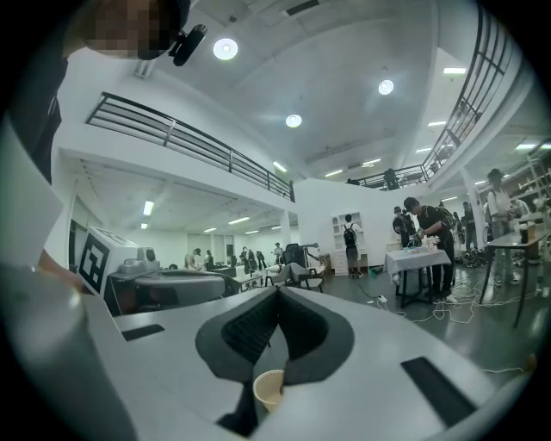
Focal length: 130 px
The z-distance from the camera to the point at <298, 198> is 5.27 metres.
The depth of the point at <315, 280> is 2.16 metres.
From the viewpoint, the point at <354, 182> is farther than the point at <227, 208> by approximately 1.34 metres.
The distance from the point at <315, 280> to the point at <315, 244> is 1.72 metres.
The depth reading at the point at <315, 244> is 3.77 metres.
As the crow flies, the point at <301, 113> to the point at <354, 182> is 3.73 metres.
